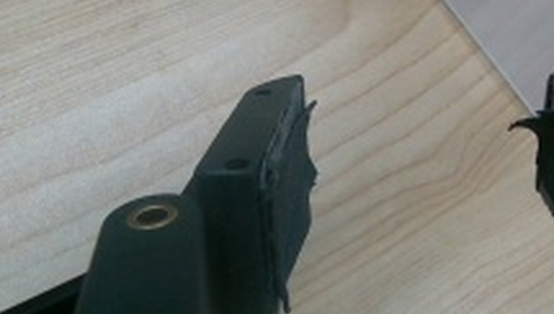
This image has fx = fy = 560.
Question: Estimate how far from the lens the surface at column 3, row 214 is.
A. 5 cm B. 9 cm C. 3 cm D. 16 cm
Answer: D

Question: How much further from the camera does the surface at column 516, row 137 appear to be than the surface at column 284, row 106?
A. 4 cm B. 2 cm C. 8 cm
Answer: C

Question: How far is the surface at column 325, row 122 to the surface at column 418, row 184?
A. 7 cm B. 1 cm C. 2 cm D. 4 cm
Answer: D

